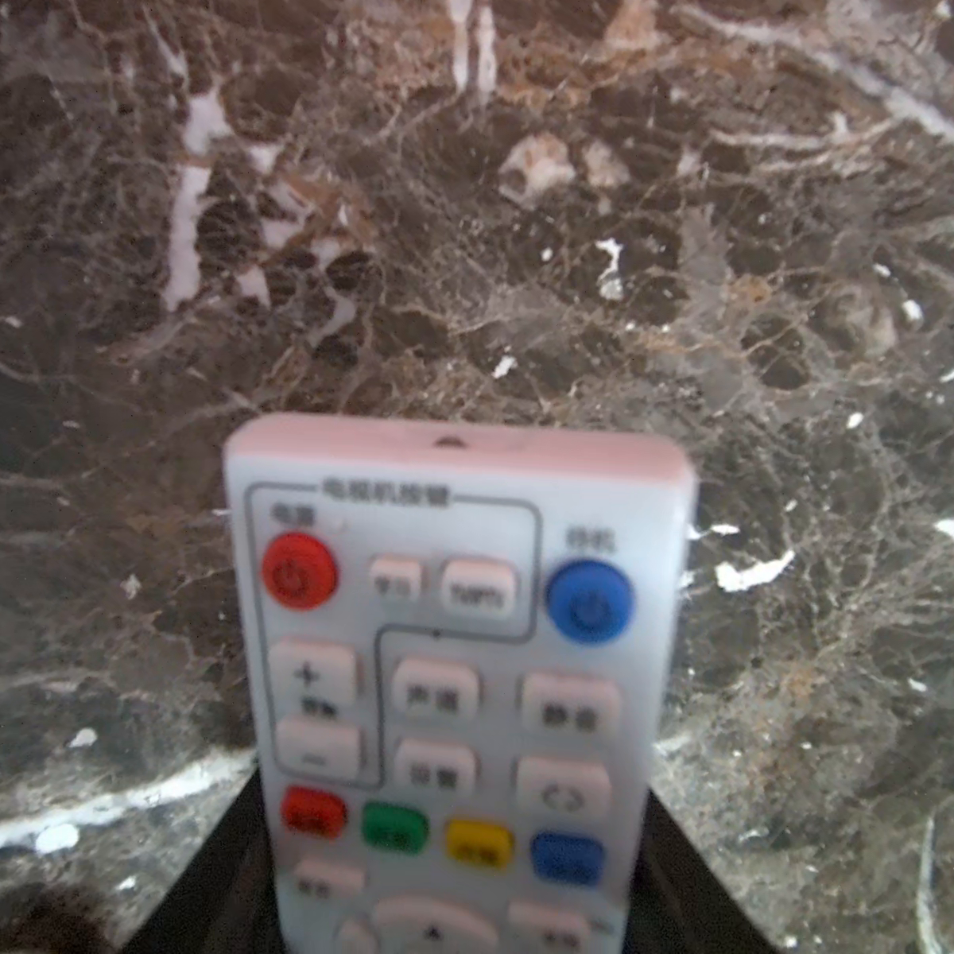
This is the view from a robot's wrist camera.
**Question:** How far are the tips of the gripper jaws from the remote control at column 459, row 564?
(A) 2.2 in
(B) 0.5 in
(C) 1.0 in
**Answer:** A

